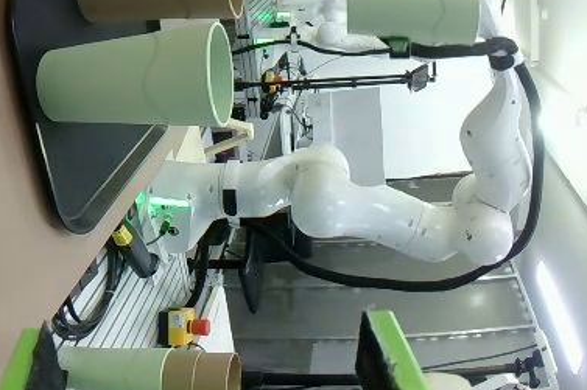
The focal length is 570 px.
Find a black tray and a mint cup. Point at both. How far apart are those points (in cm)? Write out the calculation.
Black tray: at (87, 160), depth ≈ 59.6 cm
Mint cup: at (170, 75), depth ≈ 41.6 cm
Offset across the image ≈ 12.4 cm
Depth offset = 59.6 − 41.6 = 18.0 cm
Distance = √(offset across the image² + depth offset²) = √(12.4² + 18.0²) = 21.9 cm
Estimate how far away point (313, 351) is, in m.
3.462
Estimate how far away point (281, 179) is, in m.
1.053
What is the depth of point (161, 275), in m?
1.154
